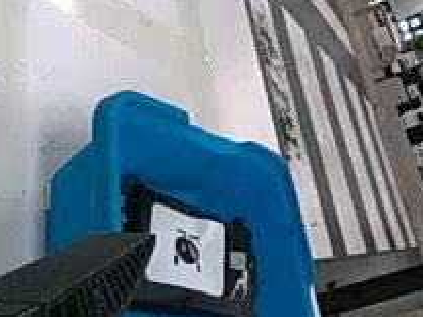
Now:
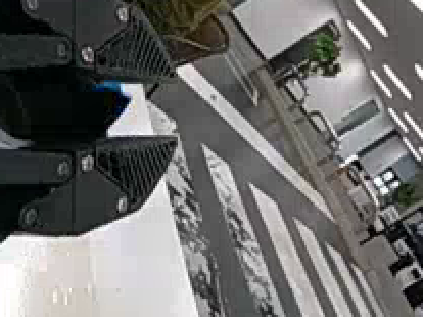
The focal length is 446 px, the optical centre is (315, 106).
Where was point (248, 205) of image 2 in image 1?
[278, 26]
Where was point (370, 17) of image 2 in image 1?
out of view
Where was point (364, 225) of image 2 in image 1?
[382, 65]
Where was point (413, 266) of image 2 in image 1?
[420, 110]
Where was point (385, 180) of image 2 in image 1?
[410, 26]
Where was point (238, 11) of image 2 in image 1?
out of view
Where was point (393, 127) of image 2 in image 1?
out of view
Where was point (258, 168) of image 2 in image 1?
out of view
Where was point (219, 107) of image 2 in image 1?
out of view
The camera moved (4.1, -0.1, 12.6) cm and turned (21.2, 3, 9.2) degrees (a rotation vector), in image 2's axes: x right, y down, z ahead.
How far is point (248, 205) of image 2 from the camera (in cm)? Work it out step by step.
Match in image 1: (278, 26)
Lens distortion: small
With the camera's turn undone = (278, 26) rotated by (-21.2, -3, -9.2) degrees = (255, 201)
Shift in x = 255 - 248 = 7 px, too small to triangulate
Depth: about 353.7 cm
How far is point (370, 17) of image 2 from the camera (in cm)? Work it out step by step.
Match in image 1: out of view, so can't triangulate
Depth: about 743.2 cm
